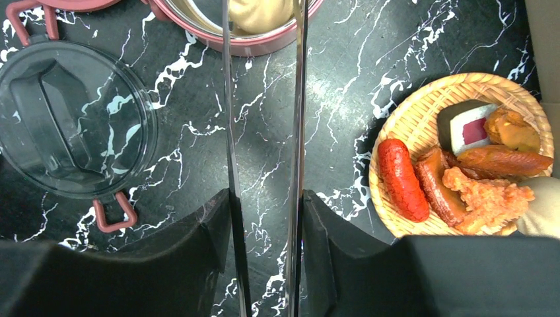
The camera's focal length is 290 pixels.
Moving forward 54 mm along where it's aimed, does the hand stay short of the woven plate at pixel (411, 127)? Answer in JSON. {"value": true}
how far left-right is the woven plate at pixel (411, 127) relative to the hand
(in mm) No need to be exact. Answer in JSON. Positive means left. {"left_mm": -132}
